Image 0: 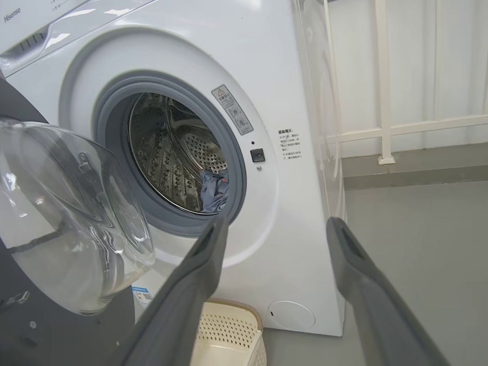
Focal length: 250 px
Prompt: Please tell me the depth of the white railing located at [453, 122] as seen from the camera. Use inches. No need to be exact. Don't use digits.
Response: Thirty-five inches.

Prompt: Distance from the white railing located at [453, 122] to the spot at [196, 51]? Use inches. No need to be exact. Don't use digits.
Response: Forty-one inches.

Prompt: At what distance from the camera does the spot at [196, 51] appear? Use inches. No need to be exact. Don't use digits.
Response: Fourteen inches.

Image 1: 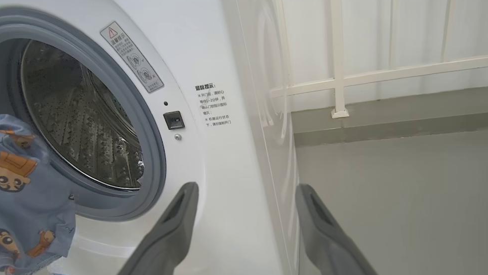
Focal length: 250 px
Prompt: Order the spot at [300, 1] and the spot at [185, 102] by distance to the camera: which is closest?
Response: The spot at [185, 102].

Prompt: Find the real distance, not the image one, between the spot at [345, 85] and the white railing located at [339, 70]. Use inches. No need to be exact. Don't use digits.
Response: Three inches.

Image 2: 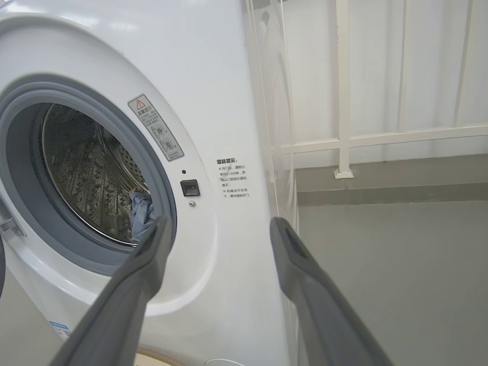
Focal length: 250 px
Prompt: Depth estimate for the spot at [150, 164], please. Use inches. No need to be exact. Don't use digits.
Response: Eleven inches.

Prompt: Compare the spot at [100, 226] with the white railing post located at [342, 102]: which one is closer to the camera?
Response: The spot at [100, 226].

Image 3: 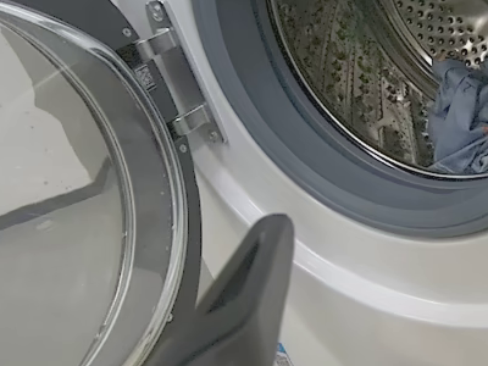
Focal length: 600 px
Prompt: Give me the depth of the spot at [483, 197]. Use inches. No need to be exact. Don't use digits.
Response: Sixteen inches.

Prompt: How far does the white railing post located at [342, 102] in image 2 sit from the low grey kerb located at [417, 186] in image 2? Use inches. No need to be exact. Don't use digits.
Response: Sixteen inches.

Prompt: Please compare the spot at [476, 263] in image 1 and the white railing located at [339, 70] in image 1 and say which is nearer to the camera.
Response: The spot at [476, 263] in image 1.

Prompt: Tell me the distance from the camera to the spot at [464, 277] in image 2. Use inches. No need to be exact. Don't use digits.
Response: Twenty-five inches.

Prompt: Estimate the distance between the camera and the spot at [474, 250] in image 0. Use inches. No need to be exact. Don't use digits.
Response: Twenty-four inches.

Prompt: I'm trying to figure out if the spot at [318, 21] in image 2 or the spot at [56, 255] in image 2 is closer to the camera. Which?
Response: The spot at [56, 255] in image 2.

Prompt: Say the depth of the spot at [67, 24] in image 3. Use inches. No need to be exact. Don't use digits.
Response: Nineteen inches.

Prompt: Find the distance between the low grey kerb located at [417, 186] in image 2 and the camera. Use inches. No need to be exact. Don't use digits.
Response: Thirty-seven inches.

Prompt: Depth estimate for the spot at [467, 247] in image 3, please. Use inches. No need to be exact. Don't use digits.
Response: Seventeen inches.

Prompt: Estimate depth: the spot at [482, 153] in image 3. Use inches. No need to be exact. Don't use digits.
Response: Twenty inches.

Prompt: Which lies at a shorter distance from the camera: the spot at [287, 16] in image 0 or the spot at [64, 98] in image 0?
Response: The spot at [287, 16] in image 0.

